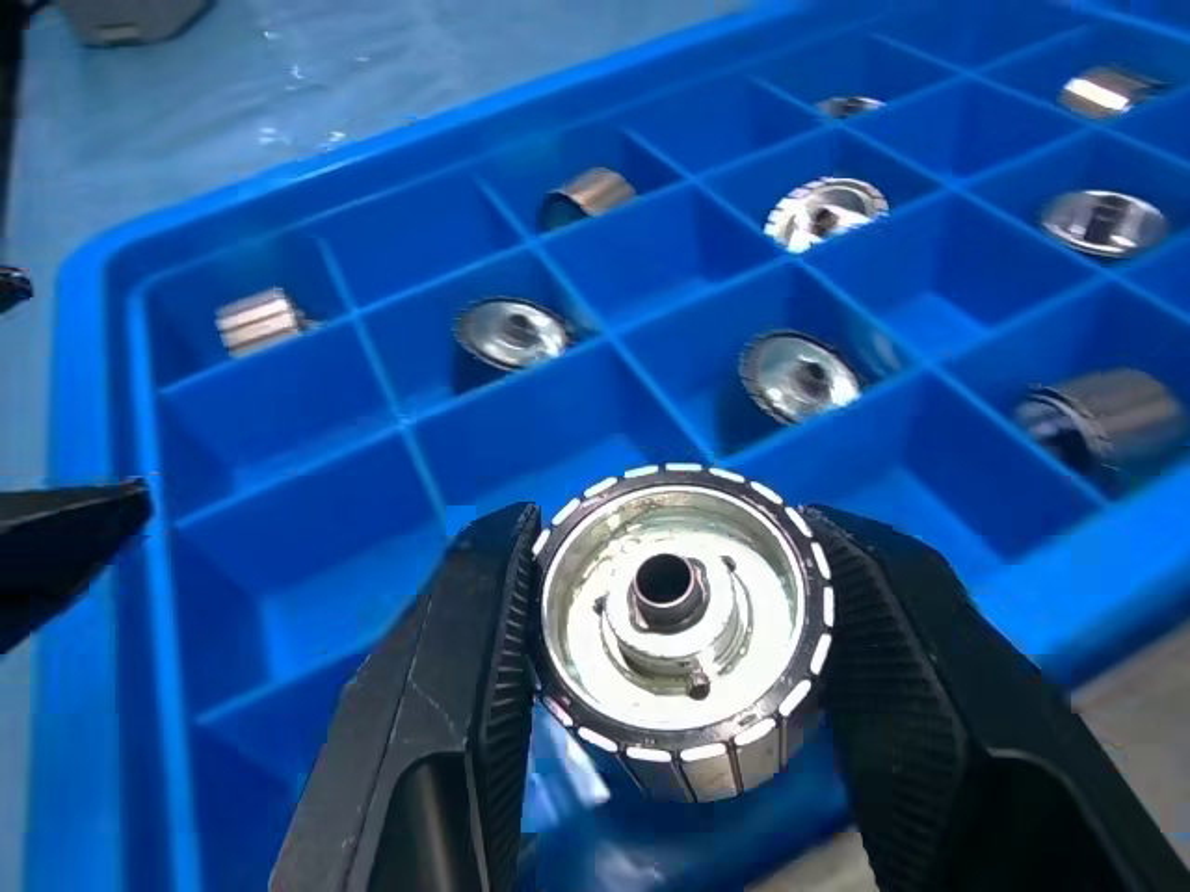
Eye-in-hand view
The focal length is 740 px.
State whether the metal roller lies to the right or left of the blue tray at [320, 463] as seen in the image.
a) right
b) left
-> a
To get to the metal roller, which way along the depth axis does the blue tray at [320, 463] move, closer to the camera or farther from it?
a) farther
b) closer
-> b
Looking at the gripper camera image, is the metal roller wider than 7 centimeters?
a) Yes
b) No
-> b
